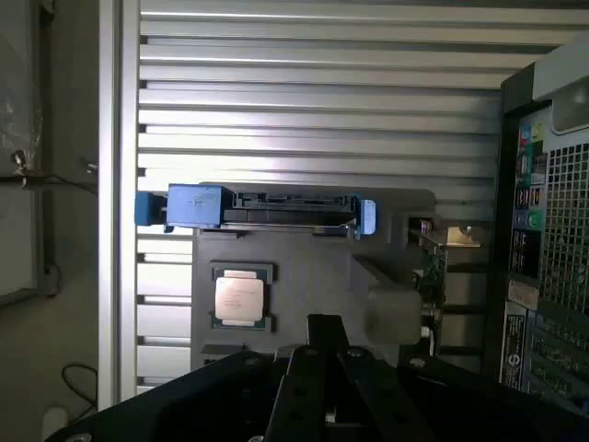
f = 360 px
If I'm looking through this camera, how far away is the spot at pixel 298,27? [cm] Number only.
32.6
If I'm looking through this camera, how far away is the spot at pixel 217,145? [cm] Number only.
33.4
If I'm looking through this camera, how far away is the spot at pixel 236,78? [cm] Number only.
32.9
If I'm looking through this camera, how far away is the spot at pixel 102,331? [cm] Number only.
34.2
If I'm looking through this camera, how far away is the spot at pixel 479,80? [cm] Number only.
32.3
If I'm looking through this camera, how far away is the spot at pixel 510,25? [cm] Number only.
31.8
